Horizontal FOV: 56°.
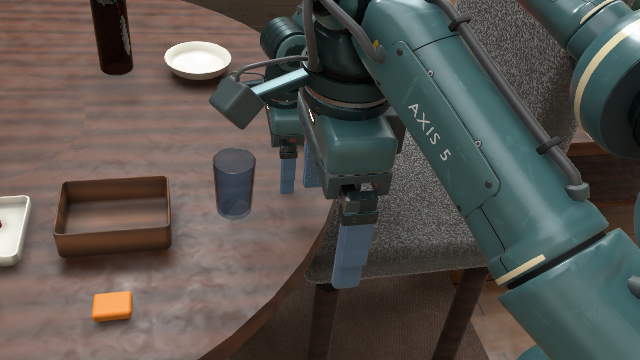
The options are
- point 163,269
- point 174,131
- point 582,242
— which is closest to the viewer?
point 582,242

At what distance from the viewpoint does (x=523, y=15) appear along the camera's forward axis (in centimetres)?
115.0

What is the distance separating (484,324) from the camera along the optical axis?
1.783m

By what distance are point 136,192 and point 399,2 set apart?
72.2 centimetres

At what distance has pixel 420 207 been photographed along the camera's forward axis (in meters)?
1.353

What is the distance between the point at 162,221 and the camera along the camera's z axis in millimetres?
944

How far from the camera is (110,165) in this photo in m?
1.041

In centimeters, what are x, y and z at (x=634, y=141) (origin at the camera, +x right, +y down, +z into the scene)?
(37.6, -4.6, 71.9)

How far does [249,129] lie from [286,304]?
29.70 inches

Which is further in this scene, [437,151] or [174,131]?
[174,131]

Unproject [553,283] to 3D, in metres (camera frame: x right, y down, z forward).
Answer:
(0.112, 0.050, 0.289)

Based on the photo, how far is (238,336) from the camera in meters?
0.817

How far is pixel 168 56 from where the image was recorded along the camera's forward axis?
1290 millimetres

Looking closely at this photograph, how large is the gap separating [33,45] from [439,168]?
4.095 ft

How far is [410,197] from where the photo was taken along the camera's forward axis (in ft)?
4.515

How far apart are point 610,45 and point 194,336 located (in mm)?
614

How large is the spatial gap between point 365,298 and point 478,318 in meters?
0.342

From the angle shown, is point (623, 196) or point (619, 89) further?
point (623, 196)

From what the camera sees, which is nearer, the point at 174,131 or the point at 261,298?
the point at 261,298

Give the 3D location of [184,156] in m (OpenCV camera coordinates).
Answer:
(-0.243, -0.042, 1.079)

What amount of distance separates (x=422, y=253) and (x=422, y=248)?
1.0 centimetres

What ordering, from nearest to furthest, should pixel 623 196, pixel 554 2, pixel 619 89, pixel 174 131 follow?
pixel 619 89 → pixel 554 2 → pixel 174 131 → pixel 623 196

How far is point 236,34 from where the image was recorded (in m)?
1.461
